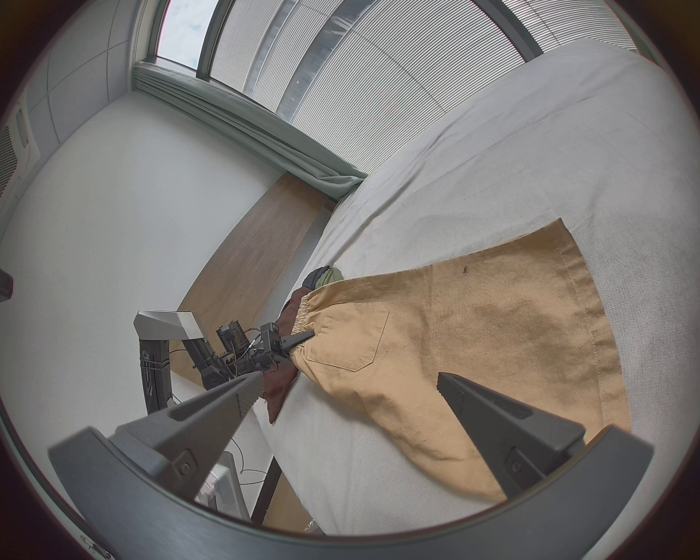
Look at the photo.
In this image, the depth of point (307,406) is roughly 36.2 cm.
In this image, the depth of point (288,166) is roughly 116.7 cm.
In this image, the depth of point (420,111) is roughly 79.9 cm.
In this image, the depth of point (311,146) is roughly 107.2 cm.
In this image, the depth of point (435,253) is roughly 30.7 cm.
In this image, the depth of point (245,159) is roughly 114.6 cm.
